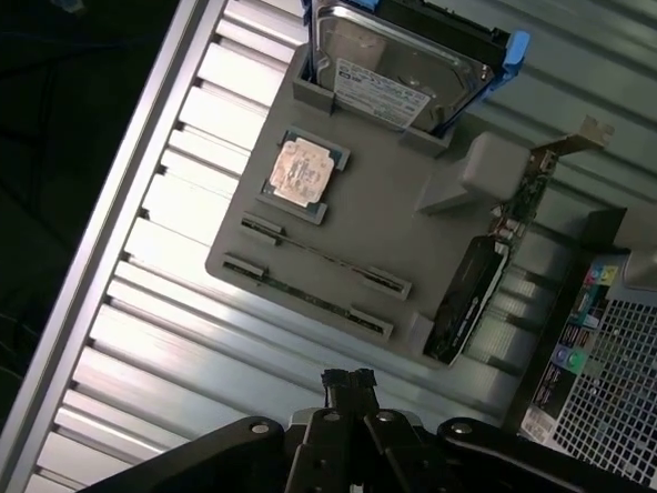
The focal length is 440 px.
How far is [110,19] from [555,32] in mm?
1170

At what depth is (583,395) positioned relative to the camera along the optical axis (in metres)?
0.302

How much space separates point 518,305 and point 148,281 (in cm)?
31.5

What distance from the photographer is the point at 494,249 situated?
291 millimetres

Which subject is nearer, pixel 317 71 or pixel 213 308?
pixel 317 71

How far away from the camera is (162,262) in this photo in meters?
0.367

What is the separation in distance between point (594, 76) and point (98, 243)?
444 millimetres

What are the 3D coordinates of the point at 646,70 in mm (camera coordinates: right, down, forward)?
(270, -149, 374)

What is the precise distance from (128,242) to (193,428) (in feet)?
0.549

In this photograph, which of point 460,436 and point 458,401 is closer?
point 460,436

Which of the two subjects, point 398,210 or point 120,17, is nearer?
point 398,210

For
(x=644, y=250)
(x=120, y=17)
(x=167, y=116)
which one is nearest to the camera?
(x=644, y=250)

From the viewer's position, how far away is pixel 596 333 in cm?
31.6

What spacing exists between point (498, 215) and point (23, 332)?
1.316 meters

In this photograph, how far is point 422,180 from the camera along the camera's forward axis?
361 millimetres

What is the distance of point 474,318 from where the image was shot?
290 mm

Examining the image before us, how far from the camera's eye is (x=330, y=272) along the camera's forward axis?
1.177ft

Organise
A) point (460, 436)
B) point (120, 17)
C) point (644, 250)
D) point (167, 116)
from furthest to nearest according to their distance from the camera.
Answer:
point (120, 17), point (167, 116), point (644, 250), point (460, 436)

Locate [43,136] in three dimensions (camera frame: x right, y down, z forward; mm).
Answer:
(-754, -293, 1136)

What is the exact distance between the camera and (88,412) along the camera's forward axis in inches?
14.43

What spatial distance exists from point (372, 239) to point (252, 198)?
0.104 m

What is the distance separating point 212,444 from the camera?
92 millimetres

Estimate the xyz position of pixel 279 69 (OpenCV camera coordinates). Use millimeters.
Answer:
(-41, -148, 366)
